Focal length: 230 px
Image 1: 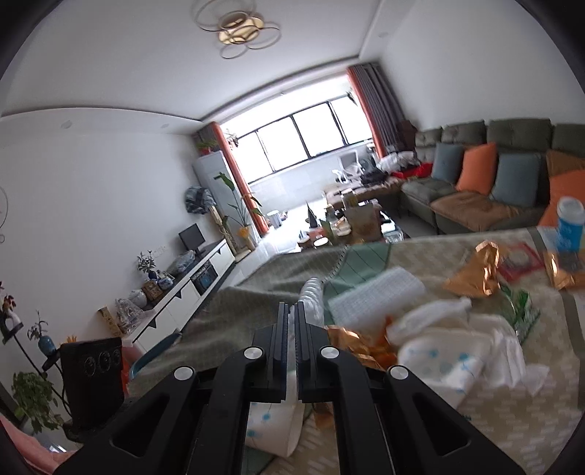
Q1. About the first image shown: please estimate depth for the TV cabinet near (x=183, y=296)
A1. 6 ft

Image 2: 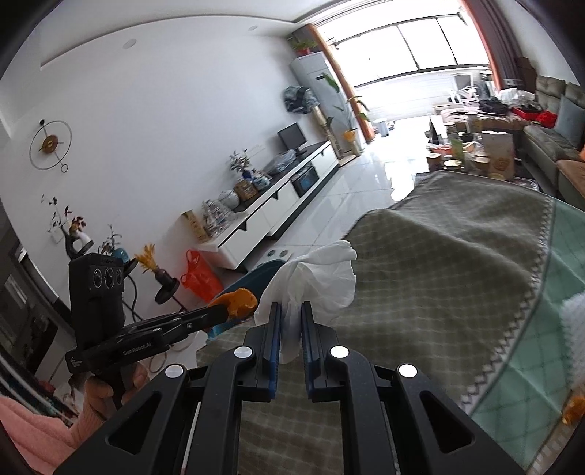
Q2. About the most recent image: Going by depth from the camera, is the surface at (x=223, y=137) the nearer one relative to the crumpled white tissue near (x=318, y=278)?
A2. No

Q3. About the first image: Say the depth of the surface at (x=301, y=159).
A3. 15 ft

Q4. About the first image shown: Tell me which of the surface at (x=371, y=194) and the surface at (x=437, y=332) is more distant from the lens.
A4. The surface at (x=371, y=194)

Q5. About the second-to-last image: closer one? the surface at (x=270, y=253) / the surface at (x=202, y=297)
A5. The surface at (x=202, y=297)

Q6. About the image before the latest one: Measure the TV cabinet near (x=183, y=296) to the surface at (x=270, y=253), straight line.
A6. 4 ft

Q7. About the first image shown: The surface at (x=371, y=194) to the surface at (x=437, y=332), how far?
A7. 7 ft

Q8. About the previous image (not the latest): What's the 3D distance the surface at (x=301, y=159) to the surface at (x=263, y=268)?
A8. 15 ft

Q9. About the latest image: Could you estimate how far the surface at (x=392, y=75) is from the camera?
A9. 10 ft

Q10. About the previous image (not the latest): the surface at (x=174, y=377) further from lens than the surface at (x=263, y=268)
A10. No

